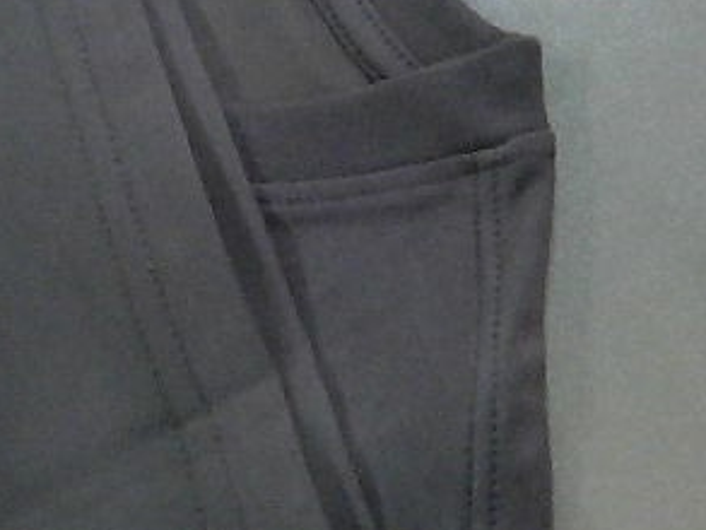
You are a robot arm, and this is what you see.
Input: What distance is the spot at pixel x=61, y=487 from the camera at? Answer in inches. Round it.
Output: 8 in
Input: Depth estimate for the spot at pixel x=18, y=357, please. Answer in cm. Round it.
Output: 20 cm
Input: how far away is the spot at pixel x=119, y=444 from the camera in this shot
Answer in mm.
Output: 199 mm
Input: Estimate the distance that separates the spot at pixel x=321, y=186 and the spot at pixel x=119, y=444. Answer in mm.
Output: 60 mm
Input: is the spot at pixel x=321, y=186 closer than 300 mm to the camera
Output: yes
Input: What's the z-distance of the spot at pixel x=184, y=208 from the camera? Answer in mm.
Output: 207 mm
